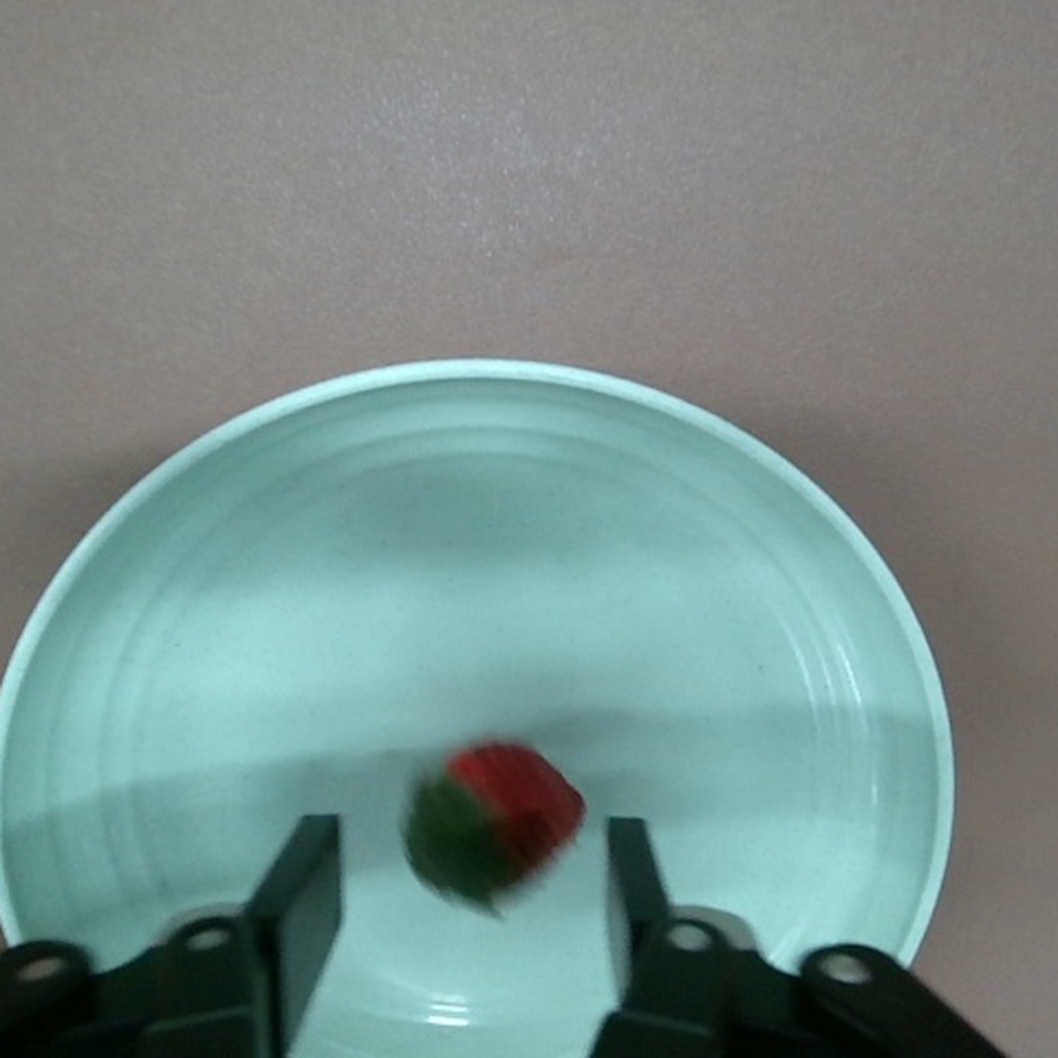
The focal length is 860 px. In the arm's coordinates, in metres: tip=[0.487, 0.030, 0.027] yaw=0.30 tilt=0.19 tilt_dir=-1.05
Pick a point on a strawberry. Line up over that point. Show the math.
Strawberry: pixel (497, 814)
Where the gripper would land: (471, 840)
Gap right in the image ≈ 0.004 m
Gap up in the image ≈ 0.004 m
Image right, in the arm's axes = (cos(yaw), sin(yaw)) = (cos(0.30), sin(0.30)) = (0.955, 0.296)
Image up, in the arm's axes = (-sin(yaw), cos(yaw)) = (-0.296, 0.955)
Move = gap right × image right + gap up × image up = 0.004 × (0.955, 0.296) + 0.004 × (-0.296, 0.955) = (0.003, 0.005) m
Goal = tip + move = (0.487, 0.030) + (0.003, 0.005) = (0.490, 0.035) m
Length of the move = √(0.003² + 0.005²) = 0.006 m
Already lined up (within 0.02 m)? 0.006 < 0.02, so yes
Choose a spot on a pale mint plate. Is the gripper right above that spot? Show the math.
Pale mint plate: pixel (413, 560)
Where the gripper would land: (471, 840)
Gap right in the image ≈ -0.012 m
Gap up in the image ≈ 0.051 m
Image right, in the arm's axes = (cos(yaw), sin(yaw)) = (cos(0.30), sin(0.30)) = (0.955, 0.296)
Image up, in the arm's axes = (-sin(yaw), cos(yaw)) = (-0.296, 0.955)
Move = gap right × image right + gap up × image up = -0.012 × (0.955, 0.296) + 0.051 × (-0.296, 0.955) = (-0.027, 0.045) m
Goal = tip + move = (0.487, 0.030) + (-0.027, 0.045) = (0.460, 0.075) m
Length of the move = √((-0.027)² + 0.045²) = 0.052 m
Lined up (within 0.02 m)? 0.052 ≥ 0.02, so no
